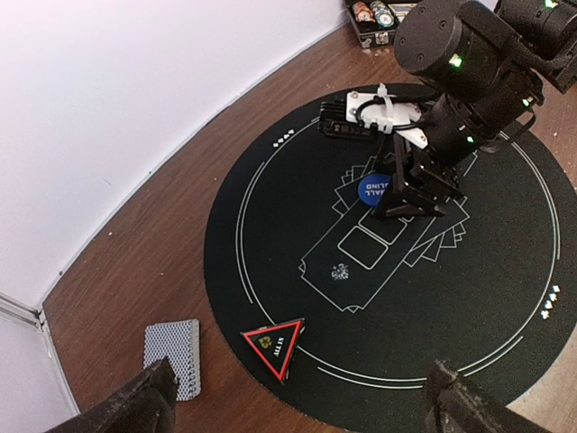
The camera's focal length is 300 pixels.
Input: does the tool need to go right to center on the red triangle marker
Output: no
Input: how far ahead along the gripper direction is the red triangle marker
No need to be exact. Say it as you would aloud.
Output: fourteen centimetres
